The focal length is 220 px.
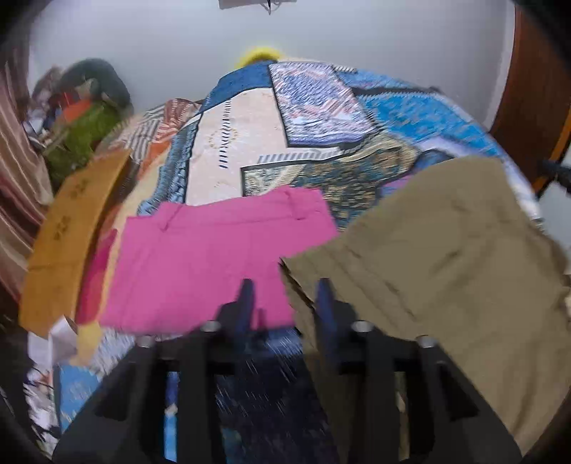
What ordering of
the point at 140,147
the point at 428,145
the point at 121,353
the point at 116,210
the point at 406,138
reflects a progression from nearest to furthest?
1. the point at 121,353
2. the point at 428,145
3. the point at 406,138
4. the point at 116,210
5. the point at 140,147

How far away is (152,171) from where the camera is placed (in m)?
0.383

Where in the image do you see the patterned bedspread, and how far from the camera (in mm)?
(250,143), 334 mm

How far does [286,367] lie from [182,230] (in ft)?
0.570

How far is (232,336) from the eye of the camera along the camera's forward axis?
0.076m

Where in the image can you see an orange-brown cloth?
[68, 236]

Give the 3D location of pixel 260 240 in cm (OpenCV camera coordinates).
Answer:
(-2.5, 1.0, 21.0)

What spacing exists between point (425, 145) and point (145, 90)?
4.974ft

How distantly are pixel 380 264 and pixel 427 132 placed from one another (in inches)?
11.02

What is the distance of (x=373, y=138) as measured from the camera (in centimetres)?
30.1

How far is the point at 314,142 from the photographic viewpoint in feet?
1.111

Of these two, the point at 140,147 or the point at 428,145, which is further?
the point at 140,147

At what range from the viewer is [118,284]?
182 mm

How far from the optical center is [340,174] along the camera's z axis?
289 mm

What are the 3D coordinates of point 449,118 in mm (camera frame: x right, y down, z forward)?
(331, -227, 310)

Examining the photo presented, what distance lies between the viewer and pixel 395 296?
0.427ft

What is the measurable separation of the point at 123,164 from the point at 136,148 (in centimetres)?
16.0

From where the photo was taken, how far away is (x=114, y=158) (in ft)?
1.509

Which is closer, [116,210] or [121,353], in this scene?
[121,353]
